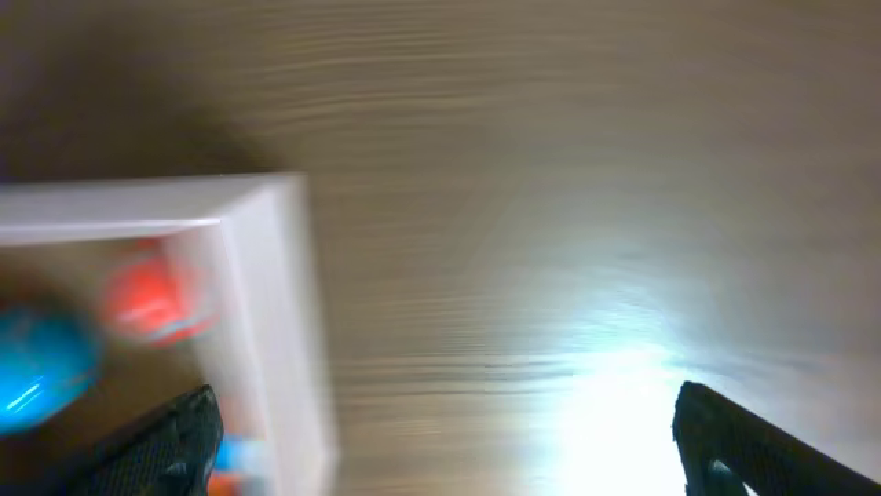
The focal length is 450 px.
Q: Would you say the blue toy @ (47, 345) is left or right of the gripper?
A: Left.
Q: Report the distance the blue toy @ (47, 345) lies ahead of the fingertips along the gripper's heading.
A: 125 mm.
